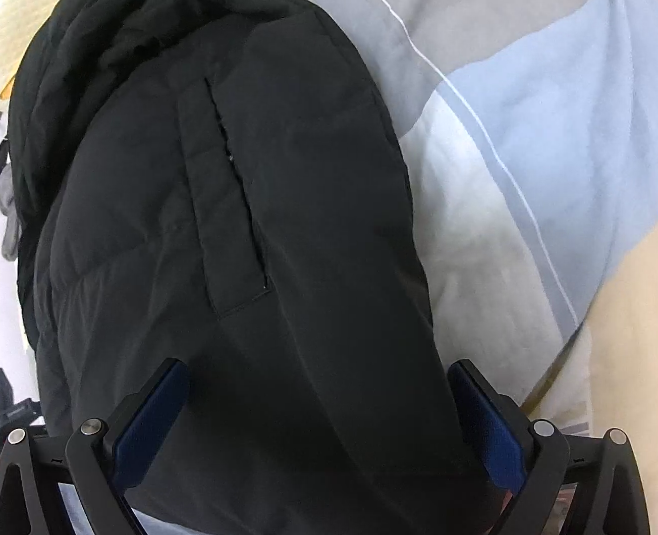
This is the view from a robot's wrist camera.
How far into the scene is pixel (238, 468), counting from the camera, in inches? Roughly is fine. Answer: Looks like 4 inches.
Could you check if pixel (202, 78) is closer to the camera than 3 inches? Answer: No.
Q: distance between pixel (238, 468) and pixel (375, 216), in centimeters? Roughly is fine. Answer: They're about 11 centimeters apart.
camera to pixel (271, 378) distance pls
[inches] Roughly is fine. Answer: Somewhere near 4 inches.
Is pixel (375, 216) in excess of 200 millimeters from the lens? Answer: No.
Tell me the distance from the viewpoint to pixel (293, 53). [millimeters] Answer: The depth is 129 millimeters.
